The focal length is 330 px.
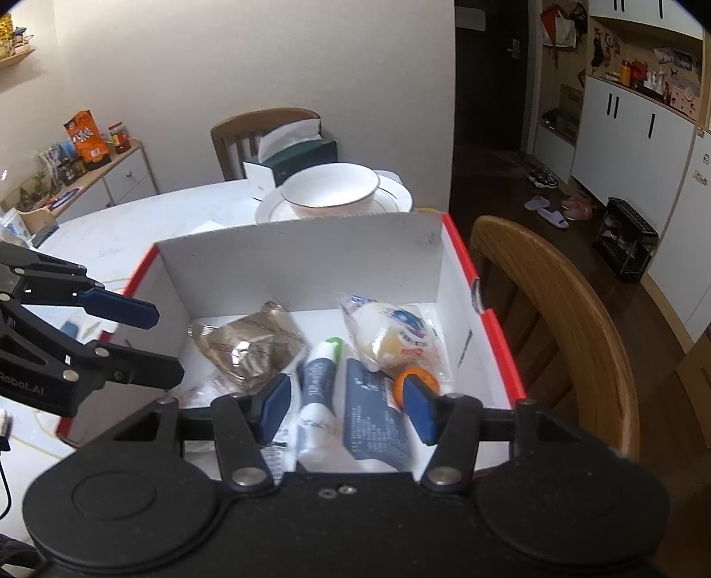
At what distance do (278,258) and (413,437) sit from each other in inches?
7.66

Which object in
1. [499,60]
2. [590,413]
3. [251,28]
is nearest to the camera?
[590,413]

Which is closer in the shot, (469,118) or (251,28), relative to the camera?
(251,28)

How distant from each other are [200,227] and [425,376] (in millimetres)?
429

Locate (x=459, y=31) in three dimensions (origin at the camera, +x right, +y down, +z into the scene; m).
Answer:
(0.868, -2.130, 1.826)

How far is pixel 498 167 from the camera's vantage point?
229.4cm

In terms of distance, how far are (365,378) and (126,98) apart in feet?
4.863

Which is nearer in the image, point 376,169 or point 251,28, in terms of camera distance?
point 251,28

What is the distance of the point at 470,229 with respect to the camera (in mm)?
1727

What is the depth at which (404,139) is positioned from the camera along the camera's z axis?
1.156m

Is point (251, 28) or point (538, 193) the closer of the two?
point (251, 28)

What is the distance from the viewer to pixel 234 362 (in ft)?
0.825

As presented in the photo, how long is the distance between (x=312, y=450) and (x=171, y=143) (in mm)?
1414

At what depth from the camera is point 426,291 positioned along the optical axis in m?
0.328

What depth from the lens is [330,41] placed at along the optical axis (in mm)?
884

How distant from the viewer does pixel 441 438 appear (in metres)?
0.073

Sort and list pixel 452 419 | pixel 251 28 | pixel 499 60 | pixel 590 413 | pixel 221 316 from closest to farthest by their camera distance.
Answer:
pixel 452 419, pixel 590 413, pixel 221 316, pixel 251 28, pixel 499 60

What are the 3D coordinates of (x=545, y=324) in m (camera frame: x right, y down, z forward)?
(0.263, 0.028, 0.385)

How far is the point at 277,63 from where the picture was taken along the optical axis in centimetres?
94.0

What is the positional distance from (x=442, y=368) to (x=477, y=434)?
0.700 feet

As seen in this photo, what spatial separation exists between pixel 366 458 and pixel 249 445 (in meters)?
0.148

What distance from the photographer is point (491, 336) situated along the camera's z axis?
0.179m

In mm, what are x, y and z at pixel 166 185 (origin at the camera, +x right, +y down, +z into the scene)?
(-815, -531, 1263)
